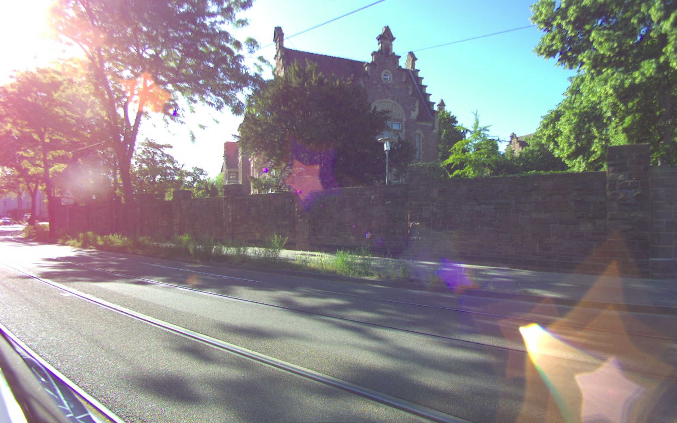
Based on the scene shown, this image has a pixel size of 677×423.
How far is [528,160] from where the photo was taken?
227 feet

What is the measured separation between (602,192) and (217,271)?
9.81 m

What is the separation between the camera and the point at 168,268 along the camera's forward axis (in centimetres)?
1099

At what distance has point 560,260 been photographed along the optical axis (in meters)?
8.25

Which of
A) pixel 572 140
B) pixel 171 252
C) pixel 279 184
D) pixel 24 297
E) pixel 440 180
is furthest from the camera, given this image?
pixel 279 184

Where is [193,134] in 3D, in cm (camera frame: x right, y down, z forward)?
(-794, -416, 1993)

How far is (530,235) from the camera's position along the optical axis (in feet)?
28.5

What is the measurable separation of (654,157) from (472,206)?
3.79 metres

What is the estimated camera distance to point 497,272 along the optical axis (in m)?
8.37

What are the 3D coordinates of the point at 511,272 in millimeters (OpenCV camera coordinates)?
(4199, 1424, 8269)

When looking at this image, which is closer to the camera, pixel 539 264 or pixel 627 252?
pixel 627 252

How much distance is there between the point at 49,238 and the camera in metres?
23.3

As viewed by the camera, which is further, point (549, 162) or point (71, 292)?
point (549, 162)

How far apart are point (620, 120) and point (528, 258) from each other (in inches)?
480

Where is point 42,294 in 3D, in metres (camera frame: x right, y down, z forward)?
(-5.75, 1.61, 6.94)

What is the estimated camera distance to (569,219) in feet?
27.0

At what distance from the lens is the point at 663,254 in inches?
284

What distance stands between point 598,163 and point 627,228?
1027 centimetres

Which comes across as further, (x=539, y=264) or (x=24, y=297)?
(x=539, y=264)

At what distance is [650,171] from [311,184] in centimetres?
956

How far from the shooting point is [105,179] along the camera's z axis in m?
59.9

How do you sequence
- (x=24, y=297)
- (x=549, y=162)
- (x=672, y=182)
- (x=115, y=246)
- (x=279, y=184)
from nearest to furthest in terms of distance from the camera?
(x=24, y=297) → (x=672, y=182) → (x=115, y=246) → (x=279, y=184) → (x=549, y=162)

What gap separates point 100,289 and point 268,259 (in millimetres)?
3903
